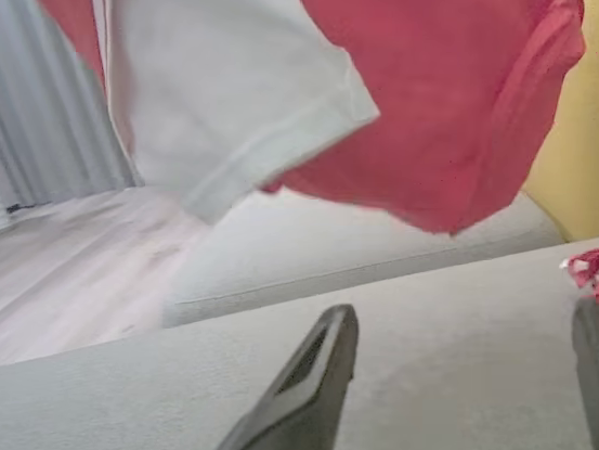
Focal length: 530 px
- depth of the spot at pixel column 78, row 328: 67.5 in
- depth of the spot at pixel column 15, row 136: 156.9 in
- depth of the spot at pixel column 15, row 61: 152.4 in
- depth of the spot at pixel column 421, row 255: 26.6 in
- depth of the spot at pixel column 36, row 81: 153.2 in
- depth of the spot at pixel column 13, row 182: 160.0 in
